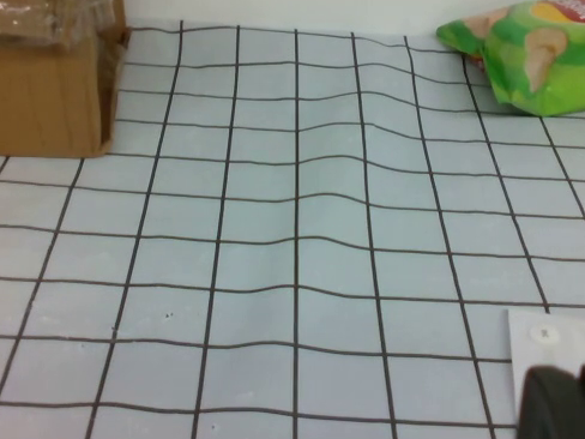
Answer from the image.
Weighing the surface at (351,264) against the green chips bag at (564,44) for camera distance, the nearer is the surface at (351,264).
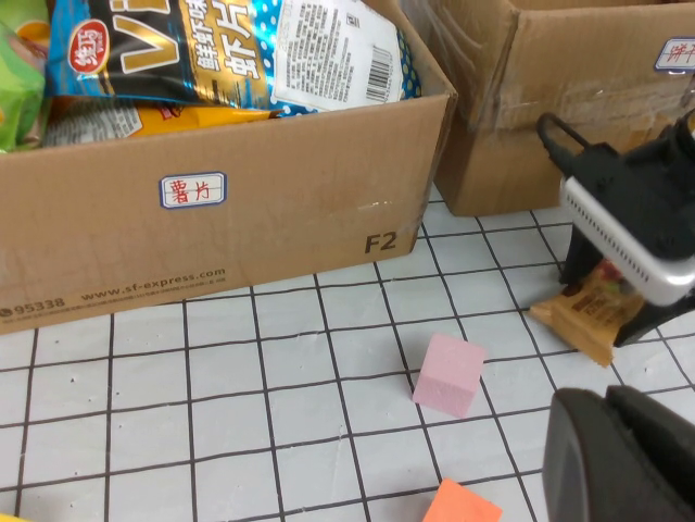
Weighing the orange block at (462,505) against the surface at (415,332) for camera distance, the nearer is the orange block at (462,505).
